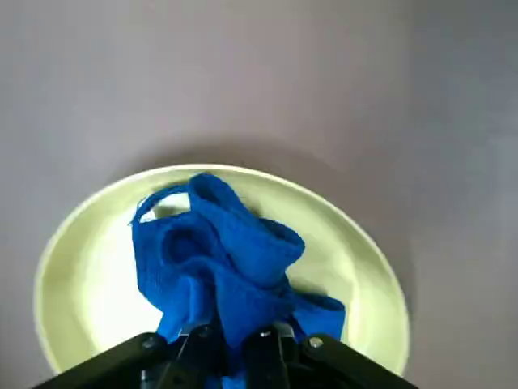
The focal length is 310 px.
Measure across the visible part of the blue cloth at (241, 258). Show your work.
Physical size ≈ 7.5 cm
Edge pixels: (137, 270), (302, 252)
Size in pixels = √((302 - 137)² + (270 - 252)²) = 166 px
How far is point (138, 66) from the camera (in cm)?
13.6
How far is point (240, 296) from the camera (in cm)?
11.6
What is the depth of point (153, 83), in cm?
13.8
